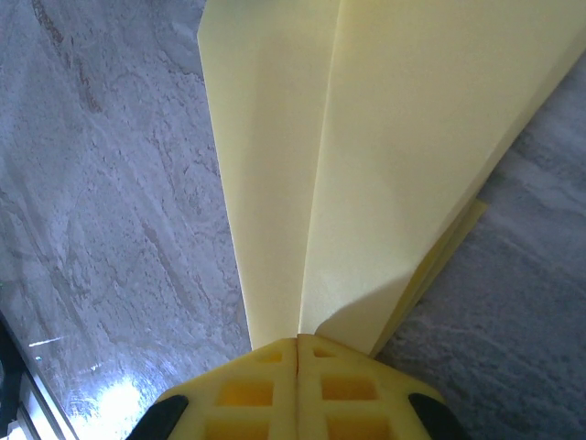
> As seen in the photo, which lies farther from the camera: pixel 363,247 or pixel 233,218?
I think pixel 233,218.
> As seen in the photo, which lies farther from the camera: the paper located at 385,137 or pixel 110,113?
I think pixel 110,113.
> As seen in the photo, which lies farther from the camera: pixel 54,16 or pixel 537,262?
I think pixel 54,16.
> As seen in the photo, which lies farther from the camera: pixel 250,331 or pixel 366,399?
I think pixel 250,331.
> Calculate the distance from pixel 110,113 to the paper located at 385,137.
I get 5.0 in.
> If you measured straight from pixel 366,399 to pixel 233,218 with a ruler, what would you get?
About 2.5 in.
